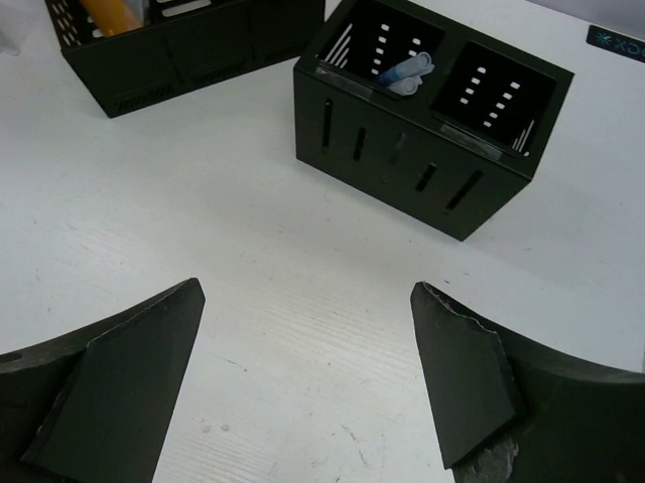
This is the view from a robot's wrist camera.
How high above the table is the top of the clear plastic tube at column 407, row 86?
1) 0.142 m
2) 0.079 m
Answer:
1
